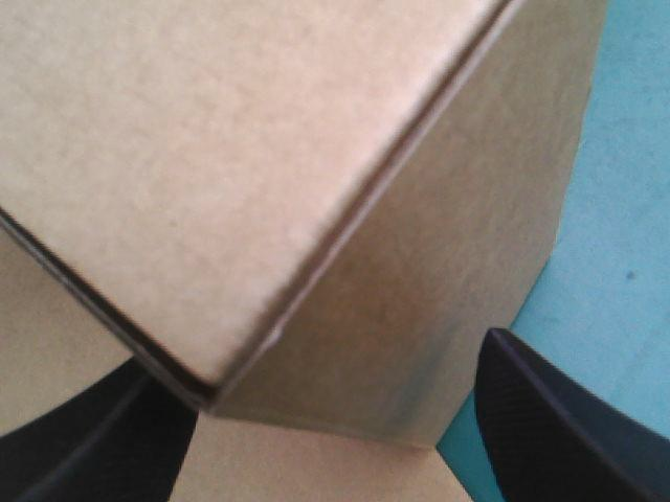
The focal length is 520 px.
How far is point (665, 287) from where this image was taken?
0.731 ft

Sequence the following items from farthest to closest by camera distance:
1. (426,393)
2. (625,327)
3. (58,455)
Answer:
(625,327)
(426,393)
(58,455)

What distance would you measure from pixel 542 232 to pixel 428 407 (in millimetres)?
70

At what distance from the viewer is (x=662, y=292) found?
22.3cm

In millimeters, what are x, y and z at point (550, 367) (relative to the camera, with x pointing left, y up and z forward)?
(-41, -27, 100)

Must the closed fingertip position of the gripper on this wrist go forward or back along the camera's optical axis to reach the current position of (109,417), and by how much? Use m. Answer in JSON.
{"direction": "back", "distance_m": 0.043}

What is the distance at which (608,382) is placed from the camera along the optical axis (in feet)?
0.712

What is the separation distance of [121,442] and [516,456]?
7.1 centimetres

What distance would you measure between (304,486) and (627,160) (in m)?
0.213

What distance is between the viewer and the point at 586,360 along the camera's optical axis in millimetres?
222

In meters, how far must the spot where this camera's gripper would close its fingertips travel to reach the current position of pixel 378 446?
0.130

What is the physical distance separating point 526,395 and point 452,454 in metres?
0.147

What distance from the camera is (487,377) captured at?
0.373ft

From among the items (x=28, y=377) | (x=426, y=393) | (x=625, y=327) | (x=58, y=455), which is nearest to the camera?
(x=58, y=455)

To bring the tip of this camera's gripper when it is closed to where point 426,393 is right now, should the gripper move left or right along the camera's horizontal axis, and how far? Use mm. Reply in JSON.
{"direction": "right", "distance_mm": 26}

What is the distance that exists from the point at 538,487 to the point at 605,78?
9.11 inches

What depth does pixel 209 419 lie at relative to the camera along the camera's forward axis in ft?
0.849

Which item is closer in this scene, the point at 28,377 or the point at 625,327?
the point at 625,327

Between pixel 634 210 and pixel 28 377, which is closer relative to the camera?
pixel 634 210

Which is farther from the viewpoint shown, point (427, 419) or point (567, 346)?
point (567, 346)

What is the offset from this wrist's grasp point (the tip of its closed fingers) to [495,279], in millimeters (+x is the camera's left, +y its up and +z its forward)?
(-45, 17, 25)

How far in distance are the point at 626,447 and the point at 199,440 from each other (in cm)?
22.5

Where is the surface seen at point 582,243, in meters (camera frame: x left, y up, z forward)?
(-0.114, -0.008, 0.239)

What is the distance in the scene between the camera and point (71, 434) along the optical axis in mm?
74

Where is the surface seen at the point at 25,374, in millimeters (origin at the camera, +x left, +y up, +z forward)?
(177, -85, 300)

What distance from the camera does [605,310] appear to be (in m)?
0.227

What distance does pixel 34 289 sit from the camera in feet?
1.042
